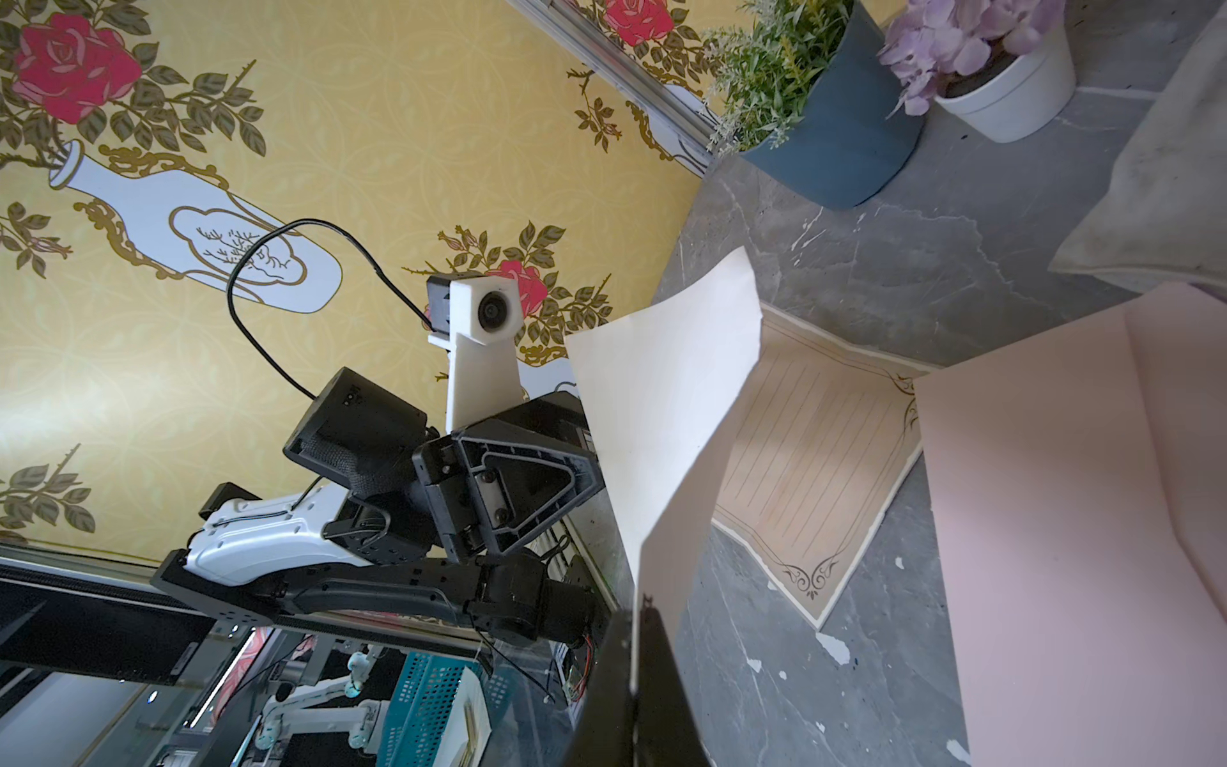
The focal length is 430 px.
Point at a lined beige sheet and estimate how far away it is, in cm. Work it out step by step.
Pixel: (828, 435)
Opposite edges: (789, 595), (849, 346)
Size in the image = sqrt((849 - 789)^2 + (595 - 346)^2) = 256 px
Actual size ≈ 19.2 cm
Distance from the camera = focal length * actual size / size in the image = 430 * 19.2 / 256 = 32.2 cm
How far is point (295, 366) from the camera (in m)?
0.657
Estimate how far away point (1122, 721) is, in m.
0.174
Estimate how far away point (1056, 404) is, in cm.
23.1
